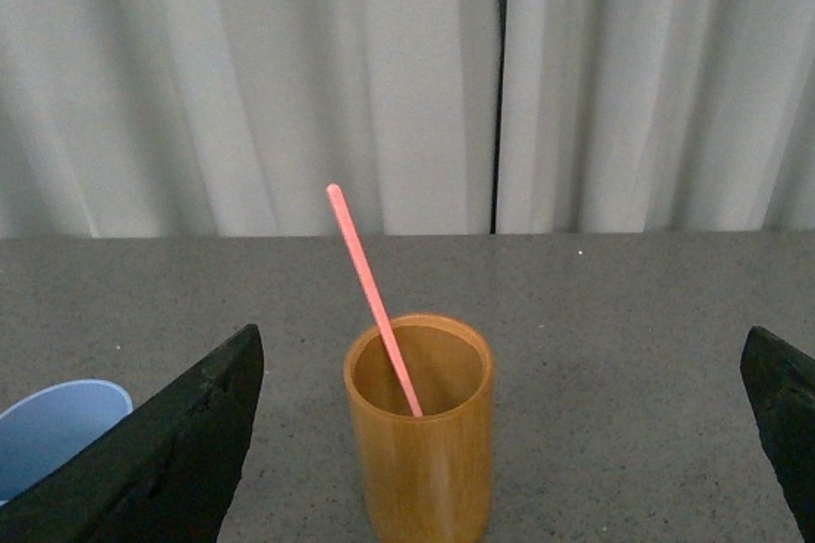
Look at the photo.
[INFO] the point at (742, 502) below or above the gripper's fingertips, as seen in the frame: below
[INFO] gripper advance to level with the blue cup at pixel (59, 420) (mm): 153
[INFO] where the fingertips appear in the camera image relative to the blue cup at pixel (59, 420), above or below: above
